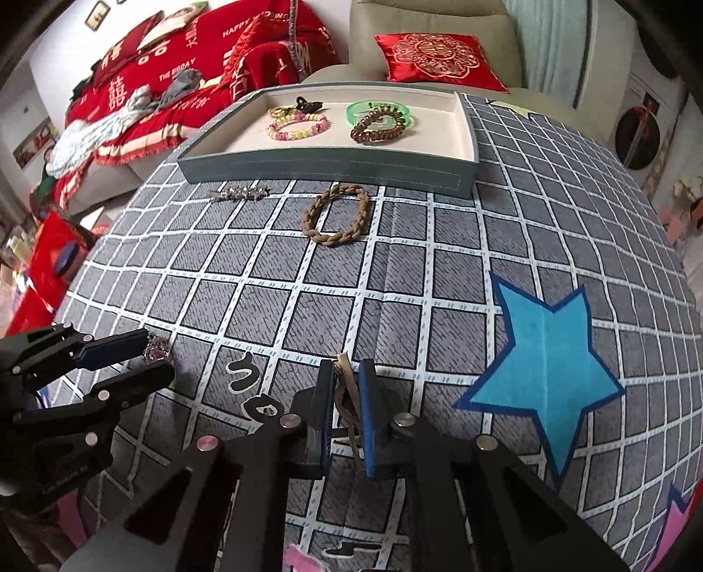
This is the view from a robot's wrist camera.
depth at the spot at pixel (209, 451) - 6.2 centimetres
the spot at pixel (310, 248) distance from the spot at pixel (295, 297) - 3.8 centimetres
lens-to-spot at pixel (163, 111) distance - 84.3 centimetres
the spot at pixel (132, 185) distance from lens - 110.2 centimetres
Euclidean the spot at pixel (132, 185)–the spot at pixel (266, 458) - 174.4 centimetres
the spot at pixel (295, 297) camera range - 16.1 centimetres
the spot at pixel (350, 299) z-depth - 15.6 centimetres
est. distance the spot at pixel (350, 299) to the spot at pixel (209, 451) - 11.2 centimetres
